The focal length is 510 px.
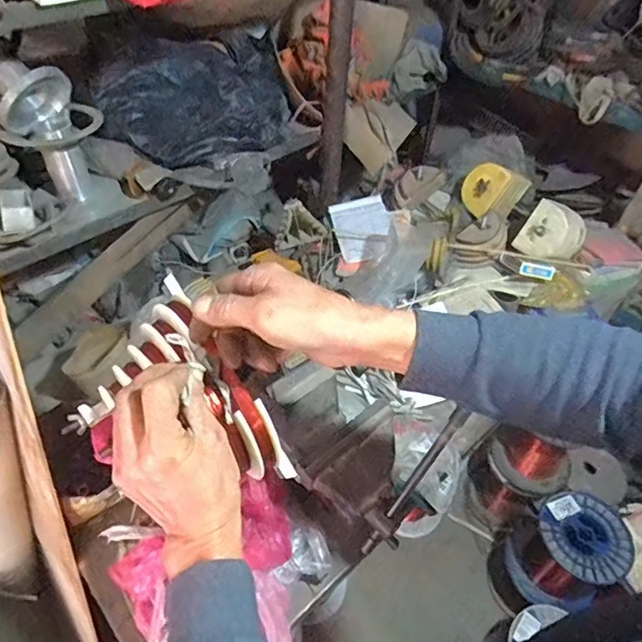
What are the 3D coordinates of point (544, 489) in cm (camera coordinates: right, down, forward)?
(62.5, 47.1, 143.0)

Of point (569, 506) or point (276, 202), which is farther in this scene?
point (276, 202)

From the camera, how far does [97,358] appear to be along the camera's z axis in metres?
0.838

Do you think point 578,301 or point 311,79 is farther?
point 311,79

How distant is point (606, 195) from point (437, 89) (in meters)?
0.634

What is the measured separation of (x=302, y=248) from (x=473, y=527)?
103.8 centimetres

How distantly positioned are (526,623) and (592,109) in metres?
1.244

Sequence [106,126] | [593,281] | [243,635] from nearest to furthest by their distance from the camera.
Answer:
[243,635] < [106,126] < [593,281]

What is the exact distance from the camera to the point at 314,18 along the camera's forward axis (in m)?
1.406

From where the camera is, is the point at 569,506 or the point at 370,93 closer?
the point at 569,506

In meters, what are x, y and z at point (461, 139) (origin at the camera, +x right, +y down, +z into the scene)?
(0.475, -0.614, 1.723)

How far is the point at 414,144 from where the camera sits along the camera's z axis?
5.823 ft

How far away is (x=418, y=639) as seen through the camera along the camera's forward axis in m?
1.391

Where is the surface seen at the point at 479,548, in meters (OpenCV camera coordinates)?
(0.489, 0.703, 1.576)

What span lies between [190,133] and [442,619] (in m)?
1.431

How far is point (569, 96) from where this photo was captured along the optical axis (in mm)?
1276

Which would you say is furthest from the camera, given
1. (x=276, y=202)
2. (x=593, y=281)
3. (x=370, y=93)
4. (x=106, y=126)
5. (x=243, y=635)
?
(x=276, y=202)

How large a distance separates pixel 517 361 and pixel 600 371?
0.056 meters

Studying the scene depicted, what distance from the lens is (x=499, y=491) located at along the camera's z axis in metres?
1.614

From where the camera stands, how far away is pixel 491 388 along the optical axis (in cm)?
39.2

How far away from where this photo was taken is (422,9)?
172.8 centimetres

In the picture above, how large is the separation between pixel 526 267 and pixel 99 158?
888 millimetres

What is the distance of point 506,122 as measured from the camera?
1.647m
